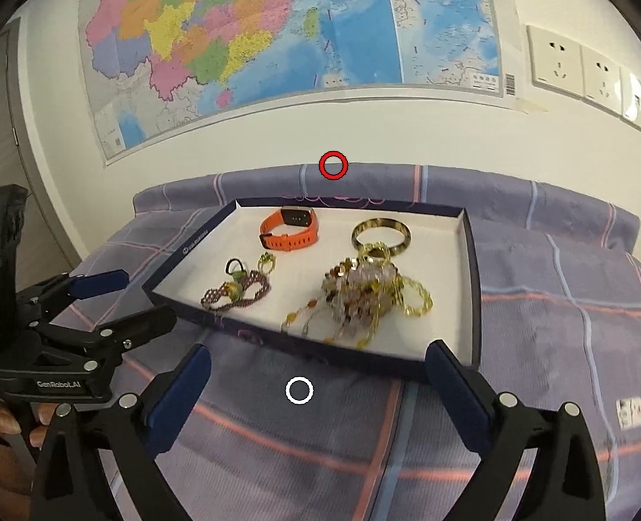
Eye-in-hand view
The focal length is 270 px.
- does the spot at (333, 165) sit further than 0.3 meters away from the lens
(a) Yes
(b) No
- a
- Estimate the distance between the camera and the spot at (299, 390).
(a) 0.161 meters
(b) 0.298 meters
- a
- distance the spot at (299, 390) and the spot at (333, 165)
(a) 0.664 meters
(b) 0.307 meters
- b
